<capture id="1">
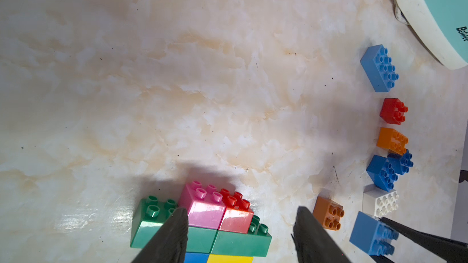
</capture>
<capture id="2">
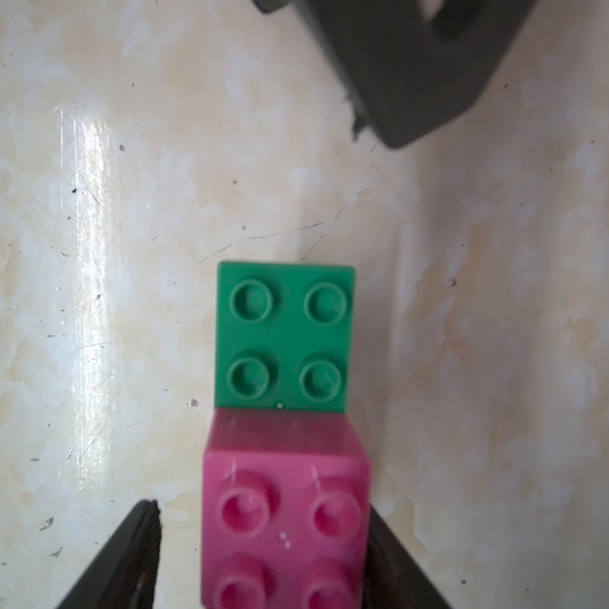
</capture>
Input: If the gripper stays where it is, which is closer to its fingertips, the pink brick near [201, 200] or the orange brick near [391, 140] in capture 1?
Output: the pink brick
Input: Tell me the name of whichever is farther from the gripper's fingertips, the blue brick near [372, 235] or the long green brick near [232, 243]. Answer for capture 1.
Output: the blue brick
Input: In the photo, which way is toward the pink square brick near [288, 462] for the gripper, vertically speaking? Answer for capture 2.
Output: up
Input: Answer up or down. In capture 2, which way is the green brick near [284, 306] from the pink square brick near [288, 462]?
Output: up
